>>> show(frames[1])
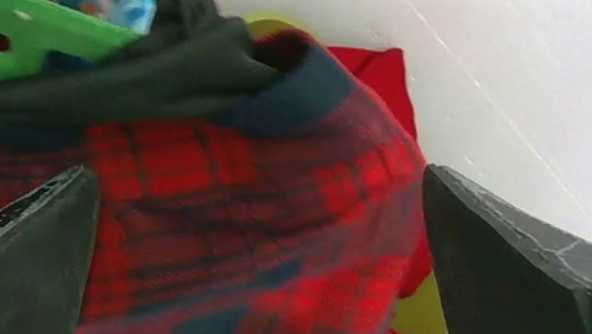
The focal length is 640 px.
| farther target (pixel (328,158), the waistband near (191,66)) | pixel (328,158) |
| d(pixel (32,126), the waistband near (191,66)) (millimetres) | 45 |
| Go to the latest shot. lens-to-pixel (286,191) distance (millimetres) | 173 |
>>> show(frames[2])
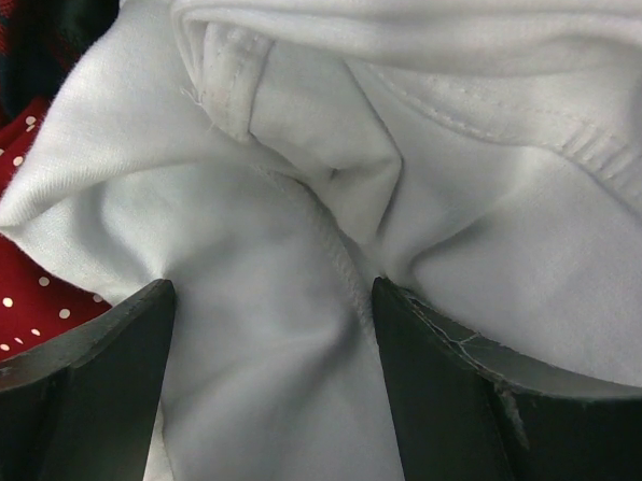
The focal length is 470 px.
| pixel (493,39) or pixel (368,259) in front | pixel (493,39) |
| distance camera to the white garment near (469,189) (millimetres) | 119 |
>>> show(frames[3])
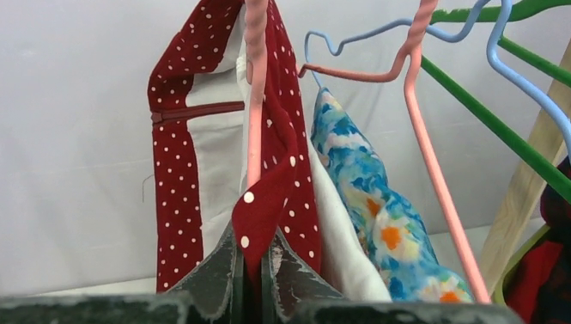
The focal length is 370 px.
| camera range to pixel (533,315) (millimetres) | 441 |
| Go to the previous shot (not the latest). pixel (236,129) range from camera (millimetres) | 115 |
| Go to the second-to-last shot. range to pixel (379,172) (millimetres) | 122 |
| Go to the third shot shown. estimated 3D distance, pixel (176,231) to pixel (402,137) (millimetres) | 435 |
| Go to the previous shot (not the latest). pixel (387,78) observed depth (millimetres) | 111 |
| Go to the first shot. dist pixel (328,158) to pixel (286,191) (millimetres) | 15 |
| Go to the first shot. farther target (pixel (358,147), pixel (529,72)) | pixel (529,72) |
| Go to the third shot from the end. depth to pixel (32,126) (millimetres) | 154 |
